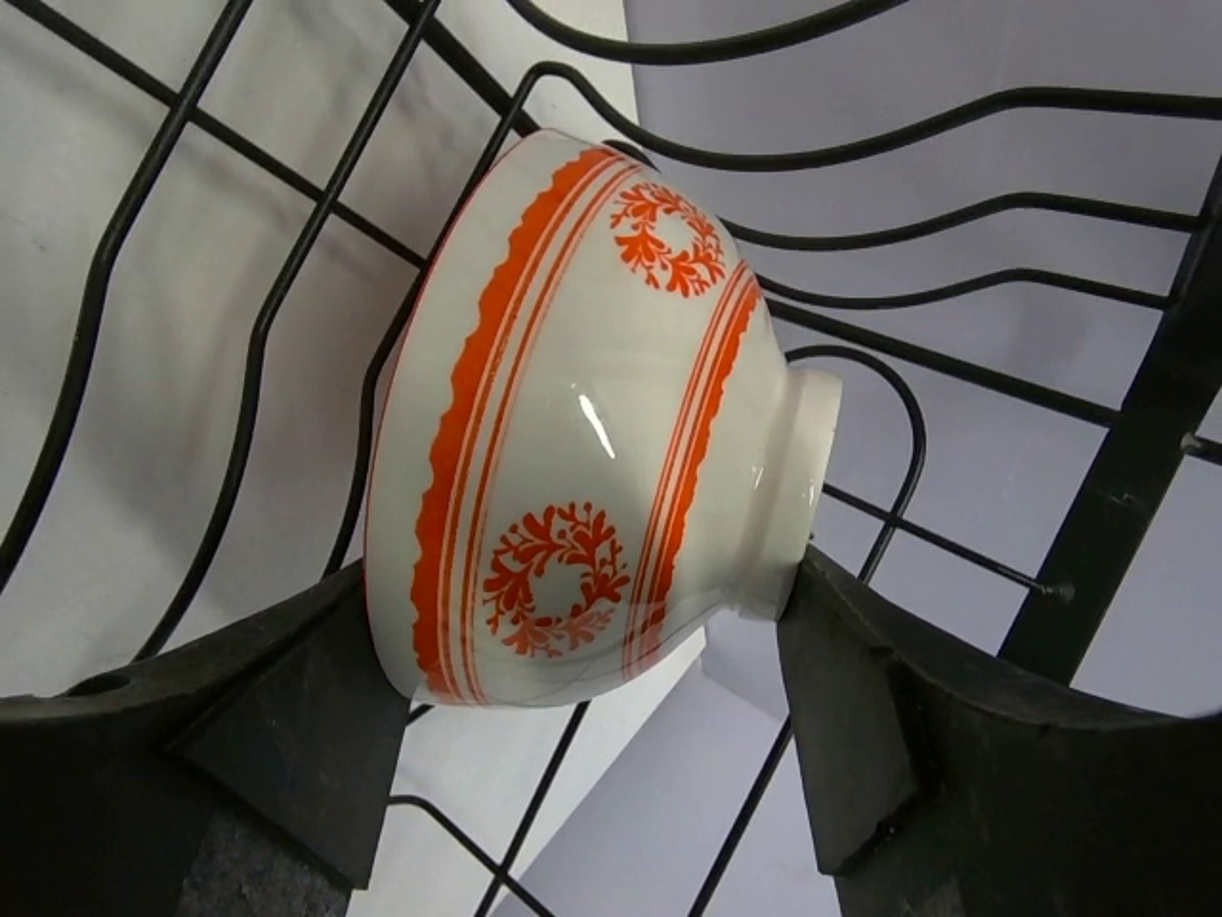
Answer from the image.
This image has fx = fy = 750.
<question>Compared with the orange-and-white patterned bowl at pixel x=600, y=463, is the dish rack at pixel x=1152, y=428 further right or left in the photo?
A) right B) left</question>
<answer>A</answer>
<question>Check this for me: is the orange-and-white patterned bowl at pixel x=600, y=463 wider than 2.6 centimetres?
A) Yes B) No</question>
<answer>A</answer>
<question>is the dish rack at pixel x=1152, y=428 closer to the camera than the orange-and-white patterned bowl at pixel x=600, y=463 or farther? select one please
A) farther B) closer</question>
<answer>A</answer>
